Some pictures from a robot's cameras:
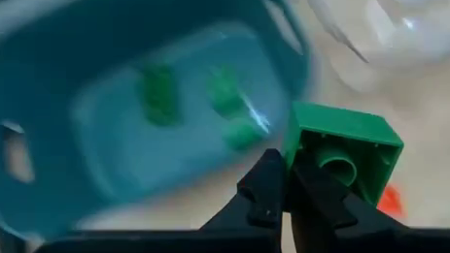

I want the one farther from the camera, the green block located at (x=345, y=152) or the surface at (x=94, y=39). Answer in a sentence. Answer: The surface at (x=94, y=39) is deeper.
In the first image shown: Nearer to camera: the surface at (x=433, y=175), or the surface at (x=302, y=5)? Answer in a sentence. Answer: The surface at (x=433, y=175) is closest.
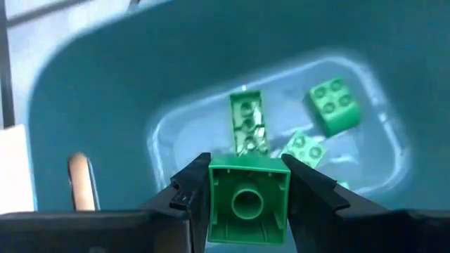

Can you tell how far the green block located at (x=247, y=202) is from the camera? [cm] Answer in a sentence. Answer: Its depth is about 9.4 cm.
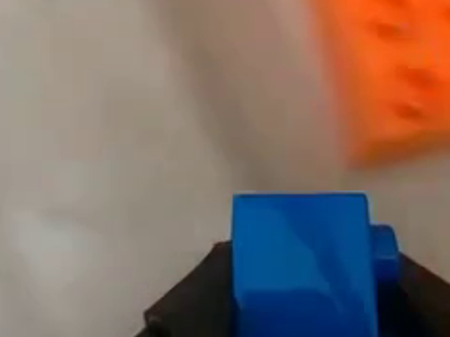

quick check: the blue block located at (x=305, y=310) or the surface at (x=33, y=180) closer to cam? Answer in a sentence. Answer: Pretty sure it's the blue block located at (x=305, y=310).
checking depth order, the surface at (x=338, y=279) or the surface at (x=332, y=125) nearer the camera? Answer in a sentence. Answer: That would be the surface at (x=338, y=279).
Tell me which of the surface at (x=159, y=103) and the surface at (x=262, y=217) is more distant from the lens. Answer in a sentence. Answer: The surface at (x=159, y=103) is the more distant one.
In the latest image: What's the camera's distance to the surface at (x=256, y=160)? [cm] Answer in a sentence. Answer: That's 12.5 cm.
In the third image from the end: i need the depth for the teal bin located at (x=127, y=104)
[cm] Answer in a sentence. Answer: I'd say 38.2 cm.
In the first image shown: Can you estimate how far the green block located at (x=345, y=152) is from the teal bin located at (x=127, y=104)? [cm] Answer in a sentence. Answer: I'd say 32.7 cm.
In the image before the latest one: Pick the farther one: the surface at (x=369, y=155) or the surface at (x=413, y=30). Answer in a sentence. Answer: The surface at (x=369, y=155) is more distant.
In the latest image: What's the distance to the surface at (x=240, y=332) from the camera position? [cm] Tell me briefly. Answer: About 7.9 cm.
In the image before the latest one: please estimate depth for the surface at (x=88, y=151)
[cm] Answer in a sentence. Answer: The camera is 16.5 cm from the surface at (x=88, y=151).
